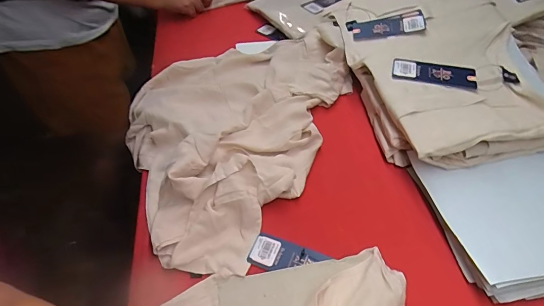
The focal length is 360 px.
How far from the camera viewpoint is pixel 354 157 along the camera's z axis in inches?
21.57

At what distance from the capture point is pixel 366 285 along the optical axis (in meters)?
0.408

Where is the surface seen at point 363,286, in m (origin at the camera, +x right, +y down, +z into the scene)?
(0.105, 0.152, 0.408)

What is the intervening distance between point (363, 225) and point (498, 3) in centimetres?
48.5

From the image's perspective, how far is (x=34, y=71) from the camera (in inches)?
32.38

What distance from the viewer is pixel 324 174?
537 mm

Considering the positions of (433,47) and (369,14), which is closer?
(433,47)

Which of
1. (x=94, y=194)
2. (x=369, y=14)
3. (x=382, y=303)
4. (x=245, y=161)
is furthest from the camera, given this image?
(x=94, y=194)

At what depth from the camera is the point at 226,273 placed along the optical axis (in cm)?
44.2

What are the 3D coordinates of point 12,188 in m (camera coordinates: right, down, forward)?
(-1.126, 0.155, 1.548)

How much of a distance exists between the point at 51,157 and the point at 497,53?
160.3 centimetres

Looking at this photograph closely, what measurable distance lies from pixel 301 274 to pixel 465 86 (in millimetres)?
365

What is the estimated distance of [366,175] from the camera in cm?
53.3

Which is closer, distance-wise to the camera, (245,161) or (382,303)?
(382,303)

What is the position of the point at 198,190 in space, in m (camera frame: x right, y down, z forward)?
(-0.102, 0.052, 0.494)

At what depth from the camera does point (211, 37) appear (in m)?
0.989

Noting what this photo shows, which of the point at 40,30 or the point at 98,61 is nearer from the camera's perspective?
the point at 40,30

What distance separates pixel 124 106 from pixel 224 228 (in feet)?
1.909

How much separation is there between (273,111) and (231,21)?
436 millimetres

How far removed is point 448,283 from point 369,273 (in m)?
0.100

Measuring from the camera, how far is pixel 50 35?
0.802 meters

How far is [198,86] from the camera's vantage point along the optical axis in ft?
2.196

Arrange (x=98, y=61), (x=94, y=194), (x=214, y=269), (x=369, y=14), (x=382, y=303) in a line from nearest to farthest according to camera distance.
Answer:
(x=382, y=303) < (x=214, y=269) < (x=369, y=14) < (x=98, y=61) < (x=94, y=194)
